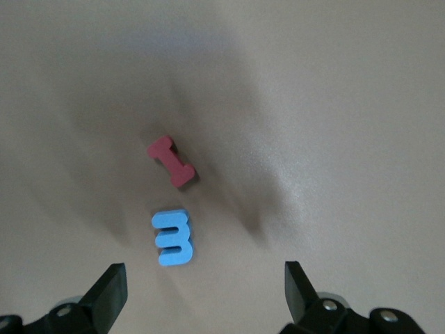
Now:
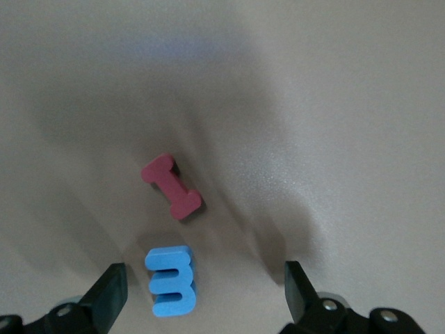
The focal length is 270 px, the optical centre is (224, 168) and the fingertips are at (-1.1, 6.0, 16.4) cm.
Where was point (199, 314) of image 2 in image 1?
[196, 263]
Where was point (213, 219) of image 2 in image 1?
[205, 187]
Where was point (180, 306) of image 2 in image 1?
[180, 257]
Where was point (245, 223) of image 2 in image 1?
[231, 191]
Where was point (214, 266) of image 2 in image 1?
[206, 225]
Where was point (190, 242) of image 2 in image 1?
[186, 205]
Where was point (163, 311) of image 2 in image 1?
[166, 261]
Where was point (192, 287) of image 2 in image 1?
[189, 241]
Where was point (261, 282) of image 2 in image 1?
[244, 239]
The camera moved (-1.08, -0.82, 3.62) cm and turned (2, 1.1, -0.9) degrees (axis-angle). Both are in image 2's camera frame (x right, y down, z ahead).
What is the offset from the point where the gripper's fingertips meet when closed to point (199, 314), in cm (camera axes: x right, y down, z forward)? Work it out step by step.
Same point in image 1: (196, 263)
Lens distortion: small
With the camera's turn undone = (196, 263) rotated by (-2, -1.1, 0.9) degrees = (189, 273)
Shift in y = 273 - 314 = -41 px
Pixels from centre = 273 - 168 = 105 px
Depth = (focal length · move down - pixels from centre · move ahead) / shift = (270 · (-0.82) - 105 · 3.62) / (-41) = (-221.4 - 380.1) / (-41) = -601.5 / (-41) = 14.7 cm
Right of the camera = (x - centre x) · depth / focal length = (199 - 224) · 14.7 / 270 = -1.4 cm
Down from the camera = (y - centre y) · depth / focal length = (314 - 168) · 14.7 / 270 = 7.9 cm
From the fingertips = (right, down, depth) - fingertips = (-1.4, 7.9, 14.7) - (-1.1, 6.0, 16.4) = (-0.3, 1.9, -1.7) cm
Would closing now pinch that exact spot? no
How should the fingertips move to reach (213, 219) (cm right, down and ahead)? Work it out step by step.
Same point in image 1: (205, 187)
Lens distortion: small
With the camera's turn undone = (205, 187) rotated by (-2, -1.1, 0.9) degrees = (199, 196)
Shift in y = 196 - 219 = -23 px
Pixels from centre = 196 - 168 = 28 px
Depth = (focal length · move down - pixels from centre · move ahead) / shift = (270 · (-0.82) - 28 · 3.62) / (-23) = (-221.4 - 101.36) / (-23) = -322.76 / (-23) = 14.0 cm
Right of the camera = (x - centre x) · depth / focal length = (213 - 224) · 14.0 / 270 = -0.6 cm
Down from the camera = (y - centre y) · depth / focal length = (219 - 168) · 14.0 / 270 = 2.6 cm
From the fingertips = (right, down, depth) - fingertips = (-0.6, 2.6, 14.0) - (-1.1, 6.0, 16.4) = (0.5, -3.4, -2.4) cm
Would closing now pinch that exact spot? no
